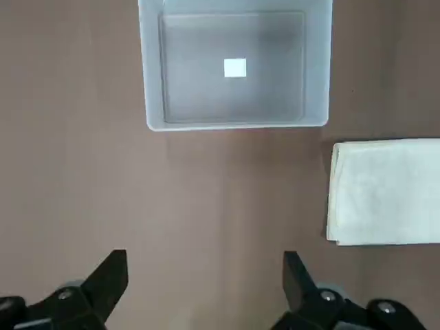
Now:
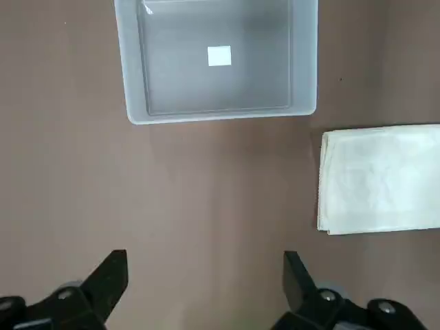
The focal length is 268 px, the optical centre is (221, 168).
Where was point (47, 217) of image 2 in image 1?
[64, 218]
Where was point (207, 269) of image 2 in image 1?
[216, 275]
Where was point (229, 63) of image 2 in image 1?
[244, 75]
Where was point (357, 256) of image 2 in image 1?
[366, 268]
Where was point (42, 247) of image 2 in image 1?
[58, 246]
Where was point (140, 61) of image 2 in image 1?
[160, 71]
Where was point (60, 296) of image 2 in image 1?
on the gripper
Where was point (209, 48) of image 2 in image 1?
[225, 60]
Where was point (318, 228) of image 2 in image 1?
[327, 238]
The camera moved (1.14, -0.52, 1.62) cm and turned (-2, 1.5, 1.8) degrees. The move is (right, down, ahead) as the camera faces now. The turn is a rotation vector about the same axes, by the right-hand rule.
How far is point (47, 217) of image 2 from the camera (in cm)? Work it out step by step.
Same point in image 1: (64, 218)
Lens distortion: small
Without the rotation = (64, 218) rotated by (2, -1.5, -1.8) degrees = (57, 214)
Parallax in x = 57 - 47 = 10 px
Pixels from centre = 57 - 221 = -164 px
Depth = (focal length × move right - pixels from centre × move ahead) / parallax = (268 × 1.14 - (-164) × 1.62) / 10 = (305.52 - (-265.68)) / 10 = 571.2 / 10 = 57.1 cm
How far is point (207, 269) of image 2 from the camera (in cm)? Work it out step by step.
Same point in image 1: (216, 275)
Lens distortion: small
Without the rotation = (216, 275) rotated by (2, -1.5, -1.8) degrees = (212, 265)
Parallax in x = 212 - 207 = 5 px, too small to triangulate
Depth ≈ 62.4 cm
